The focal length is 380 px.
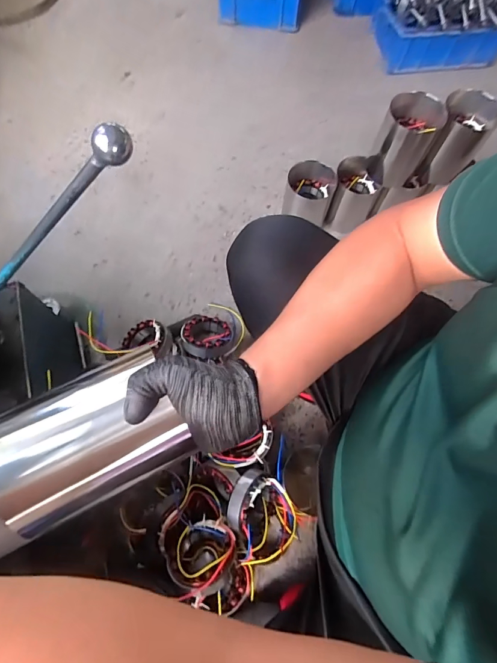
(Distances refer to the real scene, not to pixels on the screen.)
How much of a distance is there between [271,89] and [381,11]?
1.392ft

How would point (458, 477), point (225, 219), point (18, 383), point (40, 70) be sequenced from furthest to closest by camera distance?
point (40, 70) → point (225, 219) → point (18, 383) → point (458, 477)

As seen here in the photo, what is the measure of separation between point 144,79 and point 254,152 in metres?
0.460

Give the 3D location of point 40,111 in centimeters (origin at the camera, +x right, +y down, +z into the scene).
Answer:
(-61.2, -64.7, 111.8)

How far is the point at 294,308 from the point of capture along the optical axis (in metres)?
0.376

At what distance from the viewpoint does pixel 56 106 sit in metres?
1.117

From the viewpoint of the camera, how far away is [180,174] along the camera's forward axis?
1.103 meters

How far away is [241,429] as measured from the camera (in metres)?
0.335

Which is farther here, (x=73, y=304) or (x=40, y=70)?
(x=40, y=70)

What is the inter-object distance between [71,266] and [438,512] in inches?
37.31

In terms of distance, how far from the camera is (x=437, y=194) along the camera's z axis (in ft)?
1.226

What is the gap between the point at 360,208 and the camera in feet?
3.165

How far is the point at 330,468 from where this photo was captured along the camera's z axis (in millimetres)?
504

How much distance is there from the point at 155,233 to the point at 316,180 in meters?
0.444

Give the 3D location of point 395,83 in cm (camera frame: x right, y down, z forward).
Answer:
(49.2, -83.4, 128.0)

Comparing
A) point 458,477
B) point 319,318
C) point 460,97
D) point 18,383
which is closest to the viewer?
point 458,477

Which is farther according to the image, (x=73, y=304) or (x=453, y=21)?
(x=453, y=21)

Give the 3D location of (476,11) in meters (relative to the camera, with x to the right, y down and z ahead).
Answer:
(0.660, -0.925, 1.101)

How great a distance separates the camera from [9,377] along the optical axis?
638mm

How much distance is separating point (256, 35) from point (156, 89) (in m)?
0.410

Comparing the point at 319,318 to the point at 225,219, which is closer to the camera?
the point at 319,318

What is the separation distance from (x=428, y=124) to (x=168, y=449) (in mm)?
884

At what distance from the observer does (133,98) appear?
1241mm
